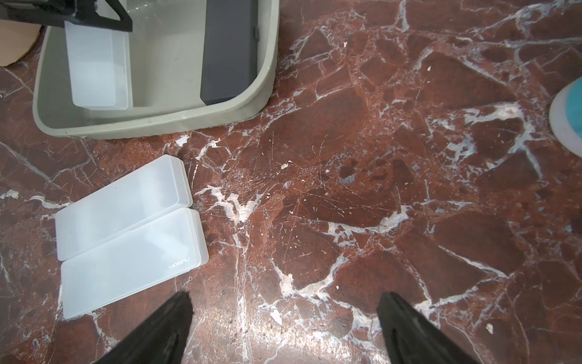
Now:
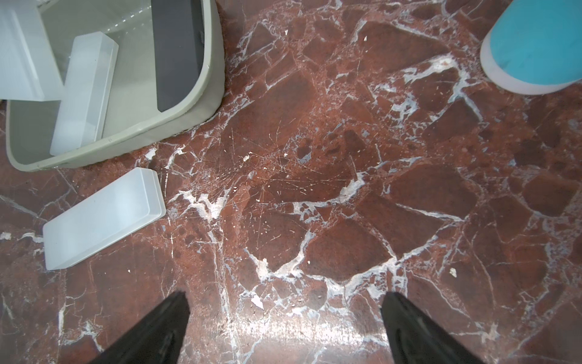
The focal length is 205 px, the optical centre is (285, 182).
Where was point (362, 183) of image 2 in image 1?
[405, 217]
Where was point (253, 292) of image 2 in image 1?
[273, 306]
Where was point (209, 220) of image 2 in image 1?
[236, 222]
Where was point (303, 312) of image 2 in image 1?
[324, 338]
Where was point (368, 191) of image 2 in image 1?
[411, 226]
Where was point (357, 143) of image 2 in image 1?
[406, 175]
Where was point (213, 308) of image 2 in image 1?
[228, 315]
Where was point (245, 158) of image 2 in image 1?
[284, 166]
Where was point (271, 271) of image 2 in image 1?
[296, 289]
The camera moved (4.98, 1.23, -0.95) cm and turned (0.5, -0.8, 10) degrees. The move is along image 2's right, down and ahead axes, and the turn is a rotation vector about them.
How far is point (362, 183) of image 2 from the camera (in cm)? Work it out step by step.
Same point in image 1: (405, 217)
Lens distortion: small
Without the rotation = (405, 217) rotated by (-0.5, 0.8, -10) degrees = (413, 197)
Parallax in x = 413 - 362 = 51 px
Pixels from centre = 413 - 285 = 128 px
Depth = (focal length * move right - pixels from centre * move ahead) / parallax = (205 * 4.98 - 128 * (-0.95)) / 51 = (1020.9 - (-121.6)) / 51 = 1142.5 / 51 = 22.4 cm
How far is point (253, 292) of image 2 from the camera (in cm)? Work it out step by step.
Same point in image 1: (273, 306)
Lens distortion: small, but non-square pixels can throw off triangulation
Depth: about 23.6 cm
